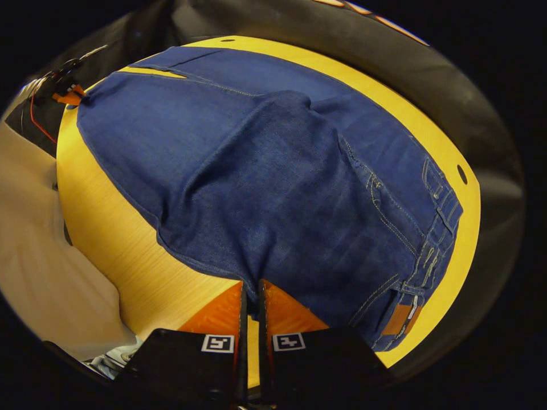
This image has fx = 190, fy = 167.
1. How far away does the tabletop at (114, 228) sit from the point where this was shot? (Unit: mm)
Depth: 136 millimetres.
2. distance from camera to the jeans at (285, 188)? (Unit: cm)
Estimated at 16.1 centimetres.
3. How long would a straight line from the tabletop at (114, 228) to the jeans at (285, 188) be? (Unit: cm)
Roughly 18.3 centimetres.
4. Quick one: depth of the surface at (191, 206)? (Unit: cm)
Depth: 14.8 centimetres.
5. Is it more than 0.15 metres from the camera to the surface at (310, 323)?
nope
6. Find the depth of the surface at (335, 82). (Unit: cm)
It's about 23.0 centimetres away.
